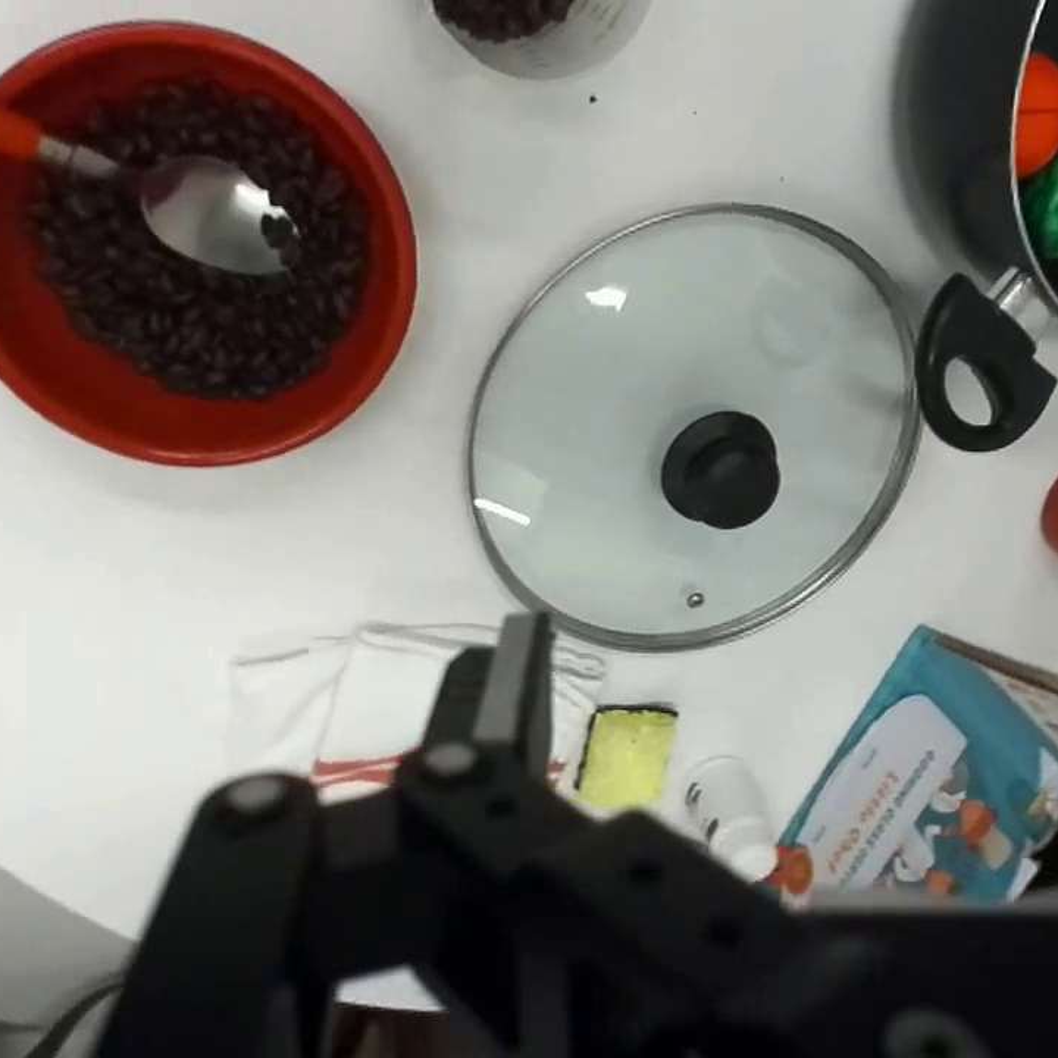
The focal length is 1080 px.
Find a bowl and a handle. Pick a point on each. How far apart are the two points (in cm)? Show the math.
Bowl: pixel (72, 379), depth ≈ 42.3 cm
Handle: pixel (973, 332), depth ≈ 46.5 cm
Difference across the image ≈ 36.7 cm
Depth difference = 46.5 - 42.3 = 4.2 cm
Straight-line distance = √(difference across the image² + depth difference²) = √(36.7² + 4.2²) = 36.9 cm
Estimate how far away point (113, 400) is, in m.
0.43
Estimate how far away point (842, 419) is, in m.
0.57
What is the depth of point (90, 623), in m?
0.51
